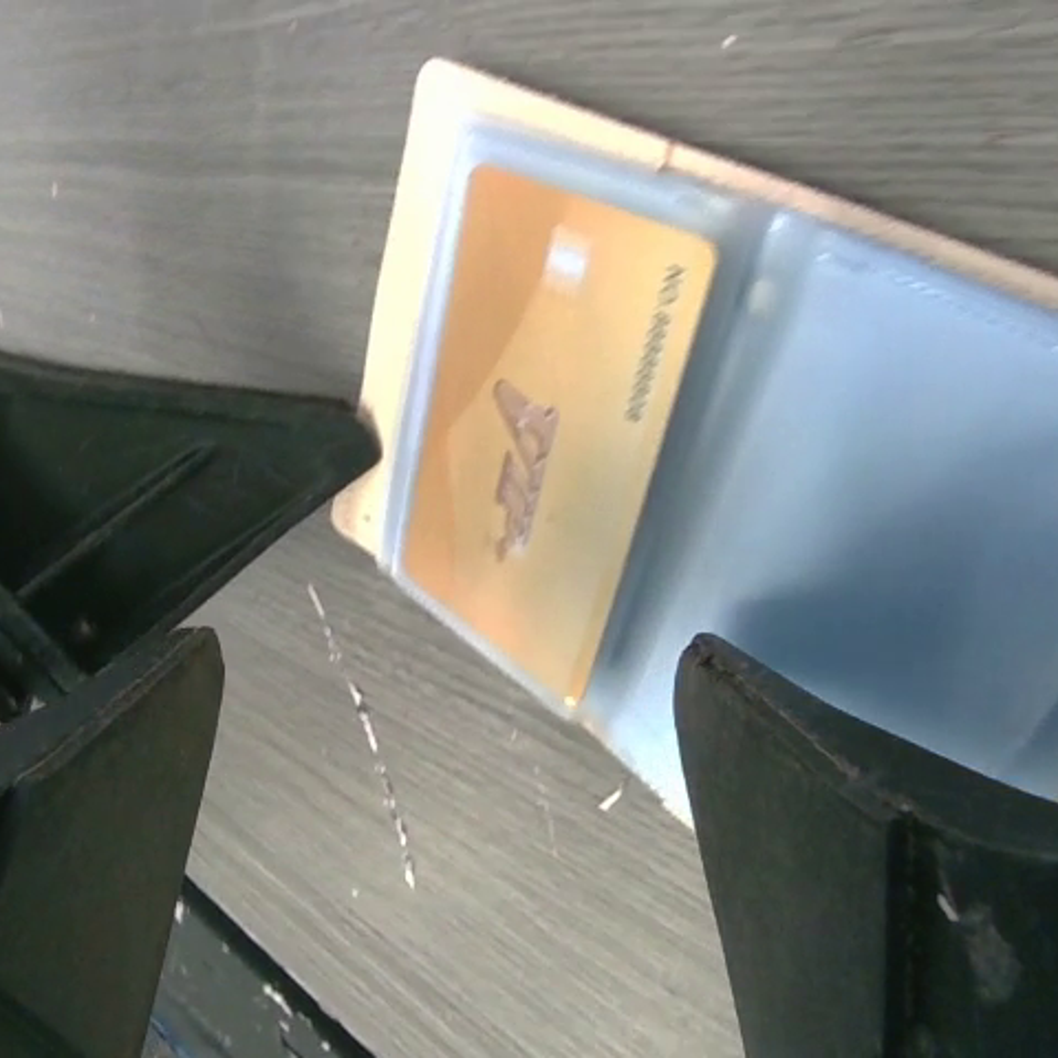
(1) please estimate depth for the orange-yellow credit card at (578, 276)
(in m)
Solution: ~0.158 meters
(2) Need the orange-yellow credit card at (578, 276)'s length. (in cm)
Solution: ~8.5 centimeters
